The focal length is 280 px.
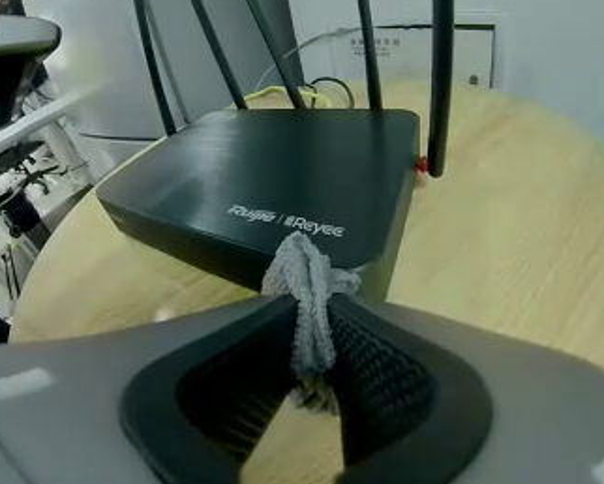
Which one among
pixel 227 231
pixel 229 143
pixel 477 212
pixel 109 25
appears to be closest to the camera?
pixel 227 231

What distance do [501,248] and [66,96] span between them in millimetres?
919

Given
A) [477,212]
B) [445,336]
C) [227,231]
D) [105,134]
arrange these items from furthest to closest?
[105,134] → [477,212] → [227,231] → [445,336]

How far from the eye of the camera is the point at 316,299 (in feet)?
0.36

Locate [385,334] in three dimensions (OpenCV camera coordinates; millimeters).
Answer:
(24, 28, 83)

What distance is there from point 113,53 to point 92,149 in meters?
0.39

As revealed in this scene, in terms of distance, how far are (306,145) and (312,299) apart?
126mm

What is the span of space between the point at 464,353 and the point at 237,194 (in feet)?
0.47

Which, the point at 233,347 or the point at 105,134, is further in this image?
the point at 105,134

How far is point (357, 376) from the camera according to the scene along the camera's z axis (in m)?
0.10

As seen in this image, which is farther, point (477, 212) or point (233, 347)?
point (477, 212)

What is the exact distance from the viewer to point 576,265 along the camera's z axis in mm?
129

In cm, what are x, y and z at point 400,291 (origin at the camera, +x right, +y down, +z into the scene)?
(5.3, 2.9, 15.3)

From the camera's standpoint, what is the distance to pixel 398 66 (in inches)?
15.52

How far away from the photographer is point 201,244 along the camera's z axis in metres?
0.16

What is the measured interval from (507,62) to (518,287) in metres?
0.37

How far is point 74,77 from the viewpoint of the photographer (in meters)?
0.48

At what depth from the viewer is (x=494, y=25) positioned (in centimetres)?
26.7

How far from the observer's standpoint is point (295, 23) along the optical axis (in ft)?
1.52

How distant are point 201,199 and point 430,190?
165 millimetres

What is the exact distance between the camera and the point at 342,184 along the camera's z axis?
6.20 inches

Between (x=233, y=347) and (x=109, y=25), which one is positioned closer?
(x=233, y=347)

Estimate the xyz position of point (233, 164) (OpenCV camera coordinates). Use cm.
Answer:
(-5.1, -5.5, 19.8)
